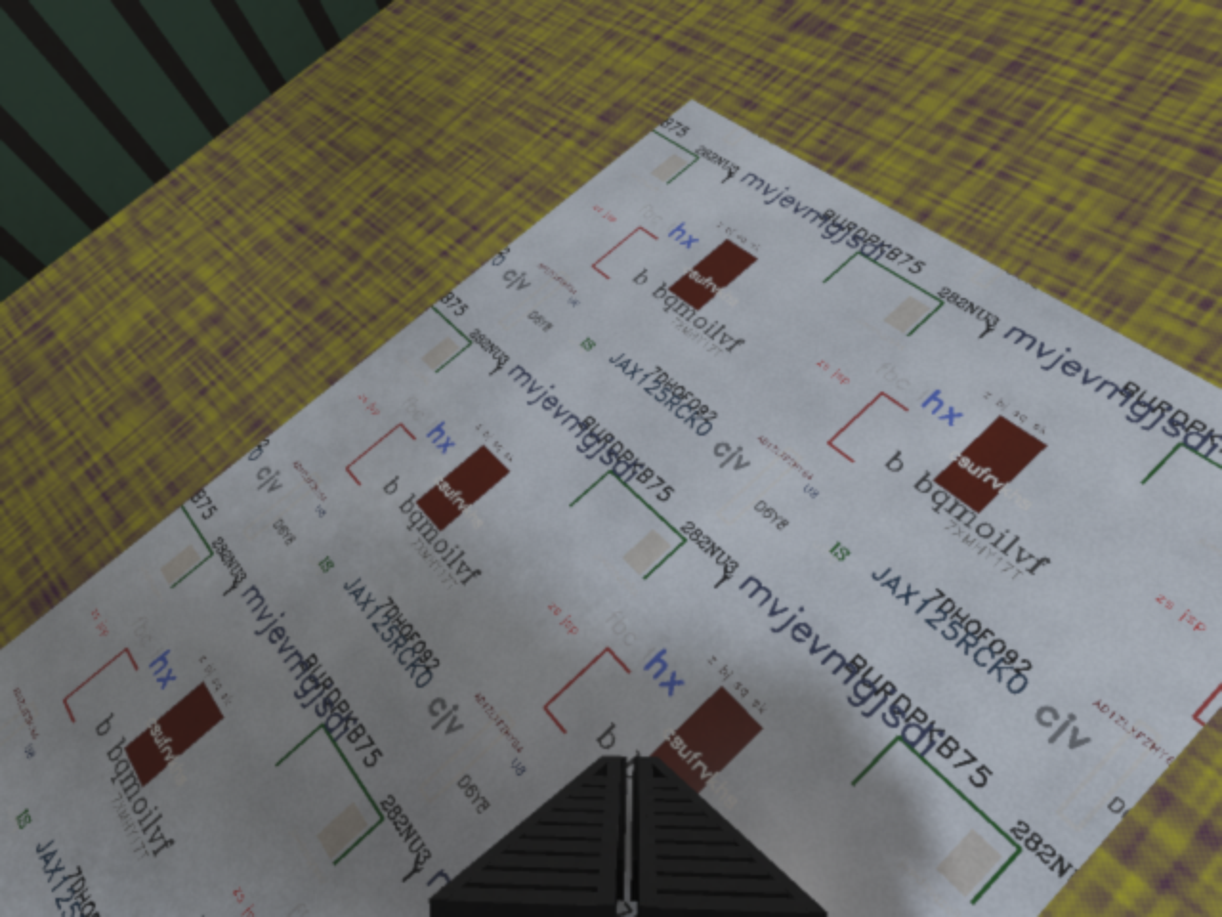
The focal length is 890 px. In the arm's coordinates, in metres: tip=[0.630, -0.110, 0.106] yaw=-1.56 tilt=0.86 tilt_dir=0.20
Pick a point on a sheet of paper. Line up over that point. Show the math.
Sheet of paper: pixel (652, 562)
Going straight down, the gripper lands at: (637, 783)
Offset right in the image ≈ 0.003 m
Offset up in the image ≈ 0.049 m
Image right, in the arm's axes = (cos(yaw), sin(yaw)) = (cos(-1.56), sin(-1.56)) = (0.011, -1.000)
Image up, in the arm's axes = (-sin(yaw), cos(yaw)) = (1.000, 0.011)
Move = offset right × image right + offset up × image up = 0.003 × (0.011, -1.000) + 0.049 × (1.000, 0.011) = (0.049, -0.002) m
Goal = tip + move = (0.630, -0.110) + (0.049, -0.002) = (0.679, -0.112) m
Length of the move = √(0.049² + (-0.002)²) = 0.049 m
Lined up to begin with (within 0.02 m)? 0.049 ≥ 0.02, so no
